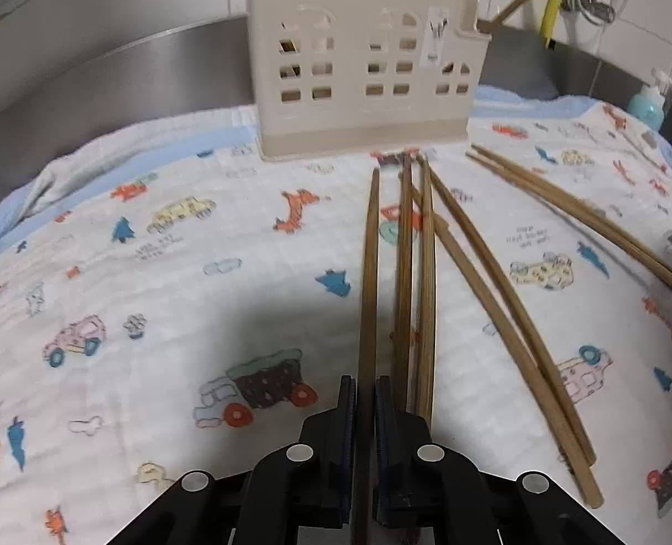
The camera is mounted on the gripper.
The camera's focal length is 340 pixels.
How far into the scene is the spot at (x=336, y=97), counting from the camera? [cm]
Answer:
Approx. 22.7 centimetres
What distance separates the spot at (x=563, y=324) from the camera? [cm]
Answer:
Approx. 15.4 centimetres
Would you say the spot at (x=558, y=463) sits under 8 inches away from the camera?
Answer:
Yes
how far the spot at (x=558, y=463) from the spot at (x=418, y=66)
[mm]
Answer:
Approx. 269 millimetres
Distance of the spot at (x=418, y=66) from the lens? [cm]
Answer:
Approx. 22.0 centimetres
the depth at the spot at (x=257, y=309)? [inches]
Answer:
Approx. 6.4 inches
